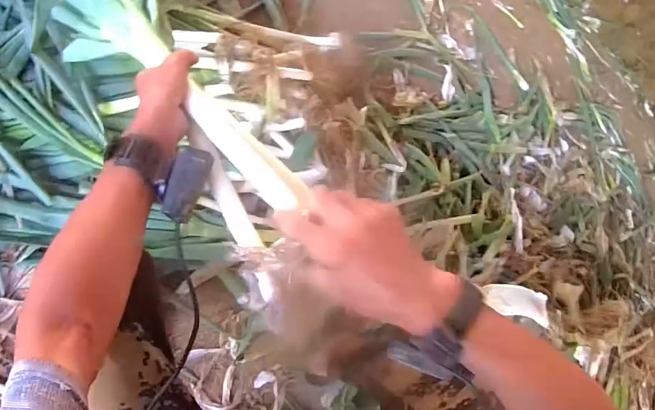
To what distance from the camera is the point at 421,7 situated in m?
1.51

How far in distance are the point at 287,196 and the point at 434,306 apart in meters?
0.16

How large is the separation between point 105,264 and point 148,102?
0.572ft

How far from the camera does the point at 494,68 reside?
161.1 cm

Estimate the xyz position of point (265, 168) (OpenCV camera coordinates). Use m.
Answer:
(-0.058, -0.033, 0.401)

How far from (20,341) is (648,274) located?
234.4 cm

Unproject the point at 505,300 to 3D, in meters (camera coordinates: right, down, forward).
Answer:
(0.359, 0.197, 0.816)

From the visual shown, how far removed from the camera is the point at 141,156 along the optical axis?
37.1 cm

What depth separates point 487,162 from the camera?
4.438 feet

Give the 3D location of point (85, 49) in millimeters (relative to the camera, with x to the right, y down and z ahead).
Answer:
(-369, -230, 556)

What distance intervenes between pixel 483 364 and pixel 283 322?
625mm

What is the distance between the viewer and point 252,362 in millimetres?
873

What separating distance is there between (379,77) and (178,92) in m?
0.96

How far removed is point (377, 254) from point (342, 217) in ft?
0.14

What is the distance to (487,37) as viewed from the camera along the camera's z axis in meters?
1.61

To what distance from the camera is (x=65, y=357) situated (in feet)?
0.83

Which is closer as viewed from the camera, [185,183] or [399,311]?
[399,311]

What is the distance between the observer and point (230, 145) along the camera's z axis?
0.42 metres

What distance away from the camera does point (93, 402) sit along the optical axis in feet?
1.15
